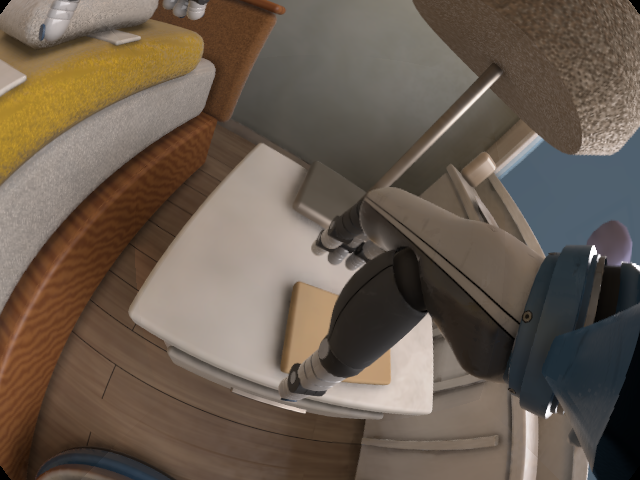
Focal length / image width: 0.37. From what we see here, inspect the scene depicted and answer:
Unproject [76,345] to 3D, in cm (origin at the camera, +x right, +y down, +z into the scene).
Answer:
(-80.8, 35.0, 42.1)

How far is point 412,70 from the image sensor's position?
3.191ft

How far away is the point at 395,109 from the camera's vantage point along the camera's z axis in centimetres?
116.0

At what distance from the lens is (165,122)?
2.056ft

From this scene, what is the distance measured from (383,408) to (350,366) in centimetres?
27.5

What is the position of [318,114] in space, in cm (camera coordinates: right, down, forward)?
(-0.9, -75.1, 127.7)

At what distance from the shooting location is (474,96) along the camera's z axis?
0.881 feet

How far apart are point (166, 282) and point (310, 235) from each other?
9.77 inches

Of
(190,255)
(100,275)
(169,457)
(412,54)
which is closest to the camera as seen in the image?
(190,255)

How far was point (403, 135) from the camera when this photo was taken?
1.26 m

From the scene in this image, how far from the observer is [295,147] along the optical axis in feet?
4.81

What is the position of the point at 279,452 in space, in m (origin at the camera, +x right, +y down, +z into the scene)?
(-0.146, 0.766, 0.598)

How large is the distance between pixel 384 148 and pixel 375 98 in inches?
12.75

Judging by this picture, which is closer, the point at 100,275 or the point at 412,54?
the point at 100,275

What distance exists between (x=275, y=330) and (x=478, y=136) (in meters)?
1.53

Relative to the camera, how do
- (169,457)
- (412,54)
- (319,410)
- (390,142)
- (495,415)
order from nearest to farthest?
(319,410), (495,415), (169,457), (412,54), (390,142)

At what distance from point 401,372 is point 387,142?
4.274ft

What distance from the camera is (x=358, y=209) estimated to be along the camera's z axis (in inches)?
7.18

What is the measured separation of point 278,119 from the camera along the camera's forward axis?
1.34 meters

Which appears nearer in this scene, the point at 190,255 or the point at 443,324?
the point at 443,324

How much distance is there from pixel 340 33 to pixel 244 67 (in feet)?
1.92

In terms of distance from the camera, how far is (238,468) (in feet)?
1.62
